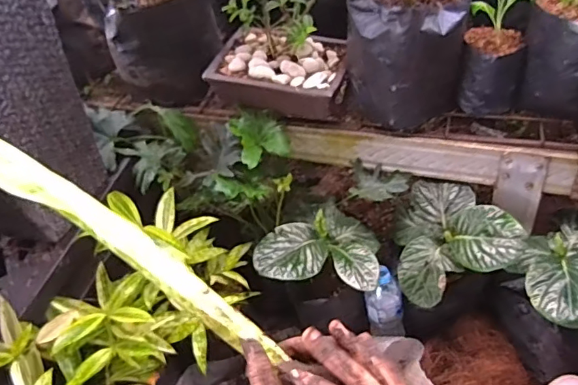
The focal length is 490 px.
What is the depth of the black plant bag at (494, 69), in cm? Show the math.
Opposite edges: (490, 27), (490, 117)
Actual span ≈ 15.1 cm
Span in the image = 117 - 27 = 90 px
Depth = focal length * actual span / span in the image = 490 * 15.1 / 90 = 82.2 cm
